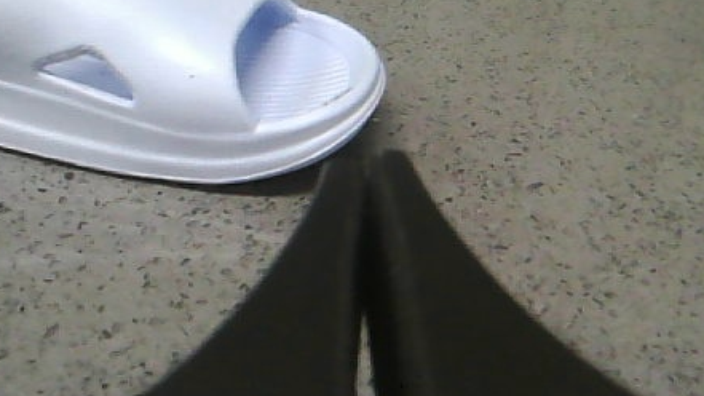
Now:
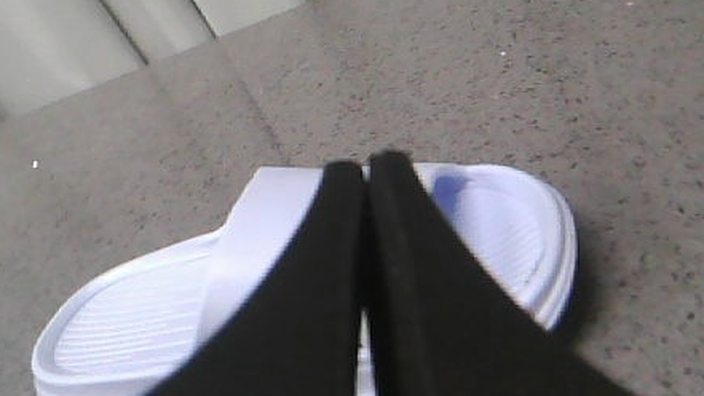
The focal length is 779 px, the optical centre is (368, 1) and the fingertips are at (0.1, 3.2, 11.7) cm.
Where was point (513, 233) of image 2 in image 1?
[319, 74]
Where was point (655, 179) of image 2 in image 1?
[459, 95]
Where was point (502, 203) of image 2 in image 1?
[320, 50]
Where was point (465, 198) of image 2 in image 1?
[281, 35]
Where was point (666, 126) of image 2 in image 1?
[485, 63]
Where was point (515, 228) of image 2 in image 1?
[325, 70]
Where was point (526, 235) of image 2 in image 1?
[334, 78]
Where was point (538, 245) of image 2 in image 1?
[344, 87]
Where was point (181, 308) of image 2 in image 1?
out of view
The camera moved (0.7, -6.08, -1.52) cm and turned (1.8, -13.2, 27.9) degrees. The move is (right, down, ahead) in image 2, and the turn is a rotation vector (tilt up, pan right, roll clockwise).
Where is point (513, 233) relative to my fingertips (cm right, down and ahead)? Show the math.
In image 1: (319, 74)
Lens distortion: small
Corrected for the turn = (319, 74) rotated by (-1.8, 13.2, -27.9) degrees = (540, 71)
Disparity in y = 71 - 233 = -162 px
Pixels from centre = 71 - 1 = 70 px
Depth = (focal length * move down - pixels from centre * move ahead) / disparity = (779 * (-6.08) - 70 * (-1.52)) / (-162) = (-4736.32 - (-106.4)) / (-162) = -4629.92 / (-162) = 28.6 cm
Right of the camera = (x - centre x) * depth / focal length = (513 - 368) * 28.6 / 779 = 5.3 cm
Down from the camera = (y - centre y) * depth / focal length = (233 - 1) * 28.6 / 779 = 8.5 cm
From the fingertips = (right, down, depth) - fingertips = (5.3, 8.5, 28.6) - (0.1, 3.2, 11.7) = (5.2, 5.3, 16.9) cm
Would the fingertips close on that exact spot? no
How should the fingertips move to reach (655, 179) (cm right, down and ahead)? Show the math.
In image 1: (459, 95)
Lens distortion: small
Corrected for the turn = (459, 95) rotated by (-1.8, 13.2, -27.9) degrees = (686, 24)
Disparity in y = 24 - 179 = -155 px
Pixels from centre = 24 - 1 = 23 px
Depth = (focal length * move down - pixels from centre * move ahead) / disparity = (779 * (-6.08) - 23 * (-1.52)) / (-155) = (-4736.32 - (-34.96)) / (-155) = -4701.36 / (-155) = 30.3 cm
Right of the camera: about 11.0 cm
Down from the camera: about 6.9 cm
From the fingertips = (right, down, depth) - fingertips = (11.0, 6.9, 30.3) - (0.1, 3.2, 11.7) = (10.9, 3.7, 18.6) cm
Would the fingertips close on that exact spot? no
